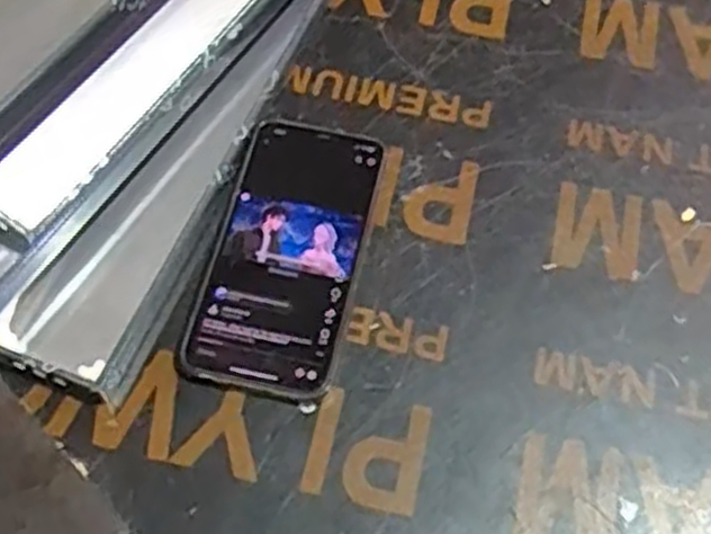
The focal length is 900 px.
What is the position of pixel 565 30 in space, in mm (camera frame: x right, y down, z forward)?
(133, -149, 563)

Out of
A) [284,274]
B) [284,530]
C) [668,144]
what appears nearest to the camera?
[284,530]

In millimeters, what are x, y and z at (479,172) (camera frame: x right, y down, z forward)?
(71, -54, 510)

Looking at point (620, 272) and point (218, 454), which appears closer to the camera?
point (218, 454)

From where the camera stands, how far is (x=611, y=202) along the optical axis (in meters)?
0.51

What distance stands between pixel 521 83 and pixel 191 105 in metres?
0.20

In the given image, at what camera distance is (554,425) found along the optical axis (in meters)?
0.44

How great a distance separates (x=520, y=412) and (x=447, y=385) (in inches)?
1.52

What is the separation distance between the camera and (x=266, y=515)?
1.382 feet

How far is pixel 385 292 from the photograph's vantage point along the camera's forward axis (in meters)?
0.47

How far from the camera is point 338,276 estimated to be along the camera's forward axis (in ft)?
1.53

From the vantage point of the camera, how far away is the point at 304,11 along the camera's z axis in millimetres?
552

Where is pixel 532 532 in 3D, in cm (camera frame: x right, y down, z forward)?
(8.3, 12.4, 41.9)

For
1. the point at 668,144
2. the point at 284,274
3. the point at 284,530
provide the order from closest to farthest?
the point at 284,530 < the point at 284,274 < the point at 668,144

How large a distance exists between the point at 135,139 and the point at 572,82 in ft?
0.86

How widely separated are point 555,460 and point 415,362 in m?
0.08

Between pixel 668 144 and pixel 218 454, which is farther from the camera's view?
pixel 668 144

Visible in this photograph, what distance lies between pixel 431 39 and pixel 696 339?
9.40 inches

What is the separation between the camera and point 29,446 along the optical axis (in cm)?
112.2

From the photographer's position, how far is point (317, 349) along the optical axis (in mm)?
448

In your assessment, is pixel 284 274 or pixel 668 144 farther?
pixel 668 144

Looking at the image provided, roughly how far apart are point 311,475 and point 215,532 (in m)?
0.05

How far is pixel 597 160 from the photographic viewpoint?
52.0 centimetres
